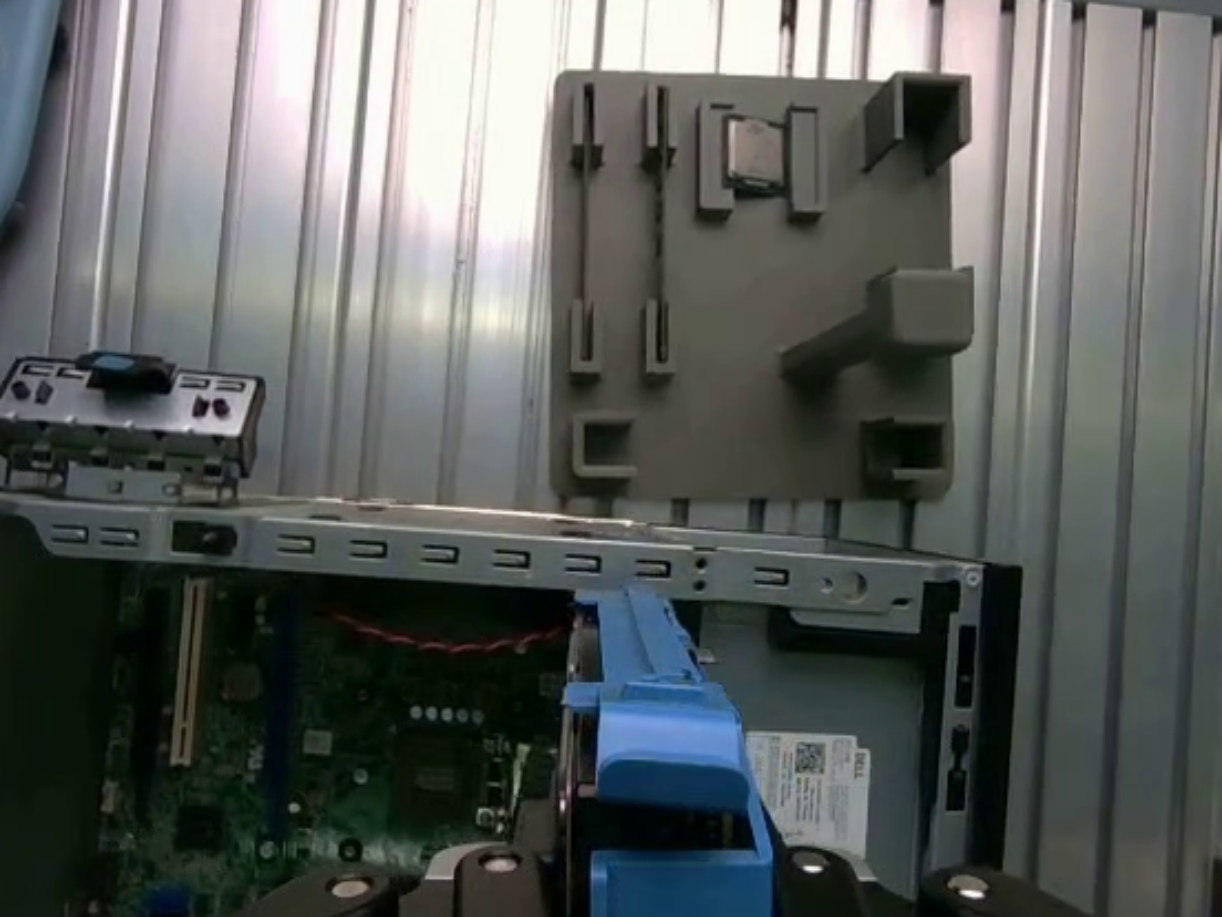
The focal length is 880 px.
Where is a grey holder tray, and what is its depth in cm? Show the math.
Pixel: (764, 313)
Opposite edges: (761, 78), (761, 497)
Size in the image = 497 - 78 = 419 px
Physical size ≈ 21.6 cm
Depth = focal length × physical size / size in the image = 880 × 21.6 / 419 = 45.4 cm
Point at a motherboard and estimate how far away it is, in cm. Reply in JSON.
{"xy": [302, 727], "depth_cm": 41.8}
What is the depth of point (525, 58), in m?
0.453
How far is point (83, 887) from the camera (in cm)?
40.1
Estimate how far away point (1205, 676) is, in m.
0.463
